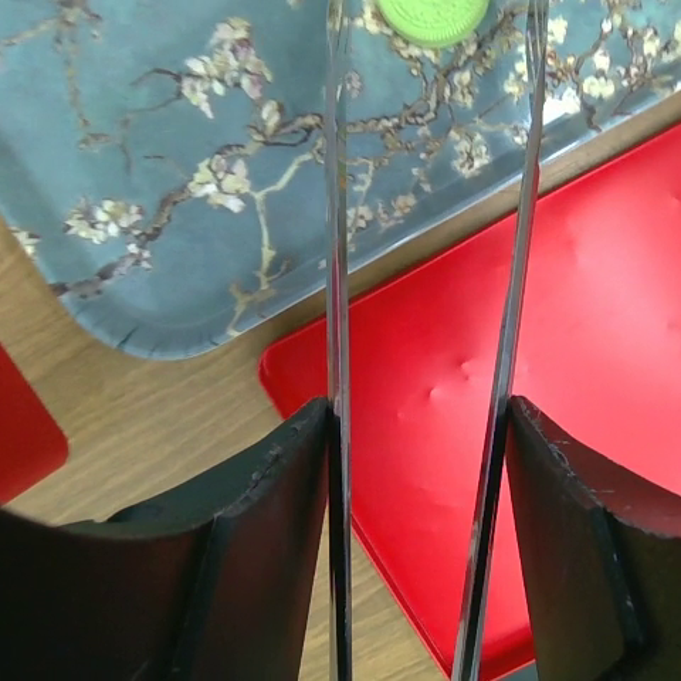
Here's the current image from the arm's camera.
On which side should I place a label so it sits over the red lid at (14, 443), left or right?
Left.
Drag the tray at (144, 141) horizontally toward the nearest side edge of the frame. Which of its sides is at the front, right or left?
Left.
To hide the part of the tray at (144, 141), which half of the photo should you cover, the left or right?
Left.
